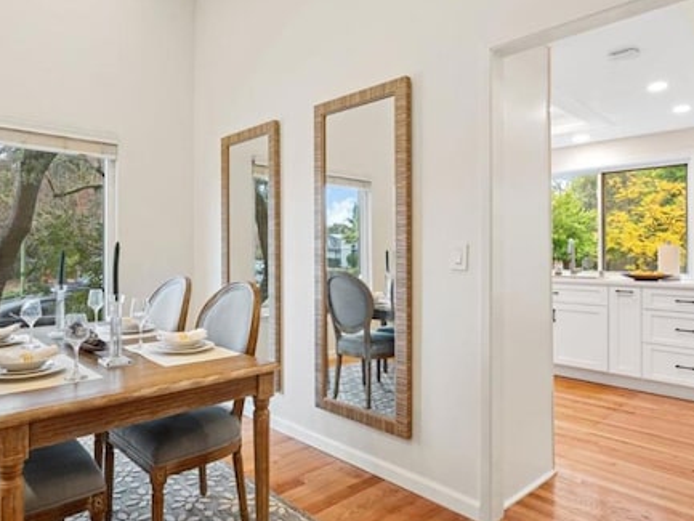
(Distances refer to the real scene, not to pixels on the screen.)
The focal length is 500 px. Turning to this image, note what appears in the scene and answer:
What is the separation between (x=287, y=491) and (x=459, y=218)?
1514 mm

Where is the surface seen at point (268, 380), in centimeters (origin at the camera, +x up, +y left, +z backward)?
(-43, 28, -179)

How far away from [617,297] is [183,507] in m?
3.77

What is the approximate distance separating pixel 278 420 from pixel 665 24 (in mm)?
3032

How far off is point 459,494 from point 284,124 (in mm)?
2227

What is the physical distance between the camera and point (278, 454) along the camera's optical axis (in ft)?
9.35

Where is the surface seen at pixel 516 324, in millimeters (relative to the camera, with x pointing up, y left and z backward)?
(-296, -777, -2485)

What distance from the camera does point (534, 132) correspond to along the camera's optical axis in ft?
8.46

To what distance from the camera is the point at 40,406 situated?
1.25 meters

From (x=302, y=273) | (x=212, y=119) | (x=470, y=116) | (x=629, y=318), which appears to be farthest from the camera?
(x=629, y=318)

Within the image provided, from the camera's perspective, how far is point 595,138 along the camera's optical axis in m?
5.08

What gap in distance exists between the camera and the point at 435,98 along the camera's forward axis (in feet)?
7.79

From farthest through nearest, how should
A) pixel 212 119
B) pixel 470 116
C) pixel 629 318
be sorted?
pixel 629 318 > pixel 212 119 > pixel 470 116

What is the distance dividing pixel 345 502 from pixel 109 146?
9.02ft

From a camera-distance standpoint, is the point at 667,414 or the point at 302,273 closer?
the point at 302,273

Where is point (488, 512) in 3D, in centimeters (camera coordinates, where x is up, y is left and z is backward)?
(-105, -58, -224)

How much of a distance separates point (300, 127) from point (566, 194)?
11.7 feet

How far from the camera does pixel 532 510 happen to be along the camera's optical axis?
2.40 metres

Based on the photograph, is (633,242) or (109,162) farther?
(633,242)

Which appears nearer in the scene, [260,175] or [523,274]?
[523,274]

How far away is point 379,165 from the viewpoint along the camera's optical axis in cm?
261

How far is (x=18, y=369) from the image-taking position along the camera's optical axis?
59.1 inches

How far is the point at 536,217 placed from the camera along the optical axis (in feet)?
8.52
